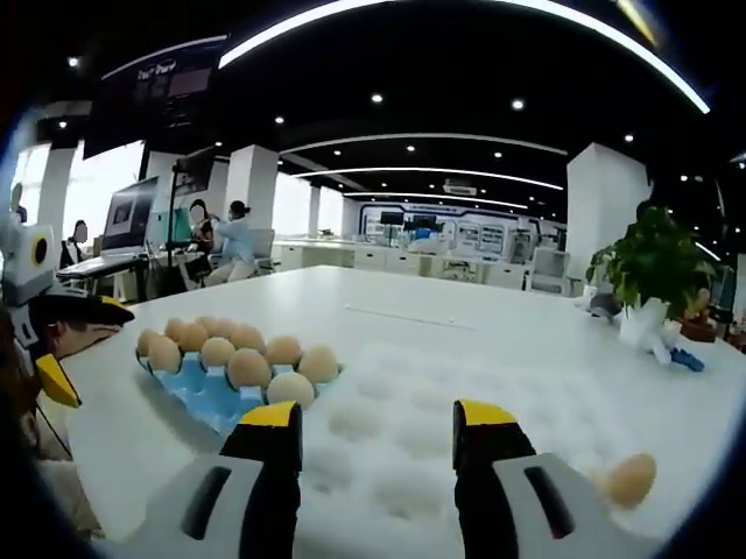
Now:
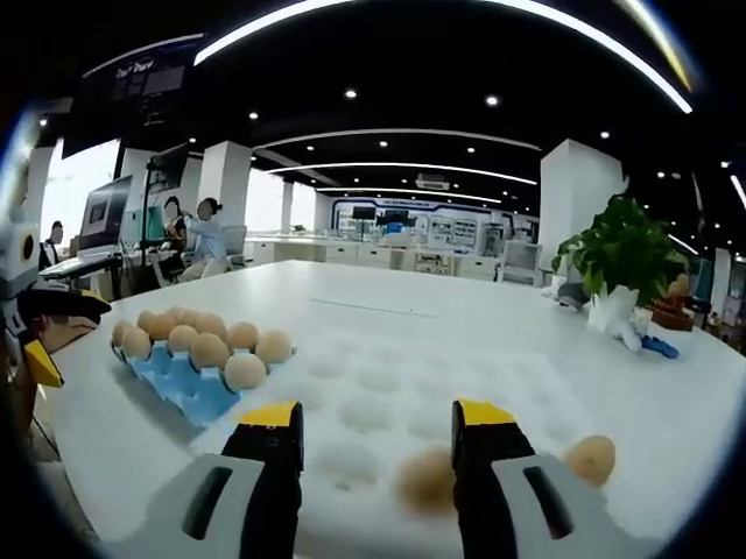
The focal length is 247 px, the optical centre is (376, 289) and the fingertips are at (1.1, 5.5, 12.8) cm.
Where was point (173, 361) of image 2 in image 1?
[207, 377]
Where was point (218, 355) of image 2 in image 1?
[258, 372]
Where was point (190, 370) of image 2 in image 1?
[226, 388]
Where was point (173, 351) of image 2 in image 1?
[206, 365]
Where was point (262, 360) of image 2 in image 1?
[305, 377]
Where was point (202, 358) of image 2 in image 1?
[240, 374]
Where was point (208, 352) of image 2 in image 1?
[246, 368]
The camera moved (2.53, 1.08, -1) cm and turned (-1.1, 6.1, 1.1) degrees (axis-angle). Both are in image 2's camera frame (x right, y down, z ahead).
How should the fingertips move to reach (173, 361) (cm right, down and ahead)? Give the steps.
Match in image 1: (207, 377)
Lens distortion: significant, but it mostly cancels in the depth
With the camera's turn undone = (207, 377) rotated by (1.1, -6.1, -1.1) degrees = (169, 383)
Parallax in y = 383 - 361 = 22 px
Pixels from centre = 383 - 289 = 94 px
Depth = (focal length * move down - pixels from centre * move ahead) / parallax = (247 * 1.08 - 94 * (-1)) / 22 = (266.76 - (-94)) / 22 = 360.76 / 22 = 16.4 cm
Right of the camera: about -19.1 cm
Down from the camera: about 6.8 cm
Offset = (right, down, depth) - fingertips = (-19.1, 6.8, 16.4) - (1.1, 5.5, 12.8) = (-20.2, 1.3, 3.6) cm
Would closing now pinch that exact spot? no
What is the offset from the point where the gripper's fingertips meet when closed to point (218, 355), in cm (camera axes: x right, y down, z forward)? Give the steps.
Match in image 1: (258, 372)
Lens distortion: significant, but it mostly cancels in the depth
With the camera's turn undone = (258, 372) rotated by (1.1, -6.1, -1.1) degrees = (226, 374)
Parallax in y = 374 - 355 = 19 px
Pixels from centre = 374 - 289 = 85 px
Depth = (focal length * move down - pixels from centre * move ahead) / parallax = (247 * 1.08 - 85 * (-1)) / 19 = (266.76 - (-85)) / 19 = 351.76 / 19 = 18.5 cm
Right of the camera: about -14.4 cm
Down from the camera: about 6.1 cm
Offset = (right, down, depth) - fingertips = (-14.4, 6.1, 18.5) - (1.1, 5.5, 12.8) = (-15.5, 0.6, 5.7) cm
Would closing now pinch that exact spot? no
